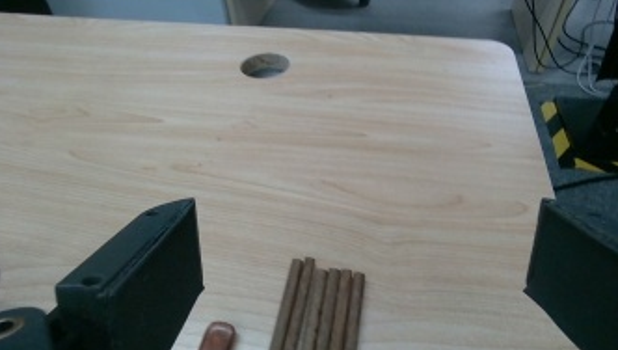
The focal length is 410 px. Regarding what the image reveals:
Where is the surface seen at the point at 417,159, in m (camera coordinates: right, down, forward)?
(0.083, -0.012, 0.304)

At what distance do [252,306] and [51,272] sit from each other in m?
0.13

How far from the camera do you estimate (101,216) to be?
28.1 centimetres

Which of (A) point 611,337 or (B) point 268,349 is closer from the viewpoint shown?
(A) point 611,337

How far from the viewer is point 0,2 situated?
1.39m

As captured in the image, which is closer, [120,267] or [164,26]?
[120,267]

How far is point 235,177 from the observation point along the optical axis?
301 millimetres

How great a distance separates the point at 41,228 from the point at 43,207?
2.0 centimetres

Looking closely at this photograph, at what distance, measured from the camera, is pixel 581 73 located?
142.6 centimetres

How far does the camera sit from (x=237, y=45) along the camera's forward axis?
0.45 meters

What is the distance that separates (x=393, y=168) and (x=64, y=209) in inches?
9.29

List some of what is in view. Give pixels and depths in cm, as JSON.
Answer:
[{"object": "chopsticks", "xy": [313, 339], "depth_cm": 20.3}]

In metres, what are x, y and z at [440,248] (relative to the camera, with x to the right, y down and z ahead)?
(0.082, 0.046, 0.245)

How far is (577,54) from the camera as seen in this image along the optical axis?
1.51 meters

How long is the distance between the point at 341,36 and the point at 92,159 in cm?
28.1

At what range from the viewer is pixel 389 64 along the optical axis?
407 mm

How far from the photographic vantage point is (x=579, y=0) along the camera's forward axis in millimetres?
1800

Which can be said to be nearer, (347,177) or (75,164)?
(347,177)
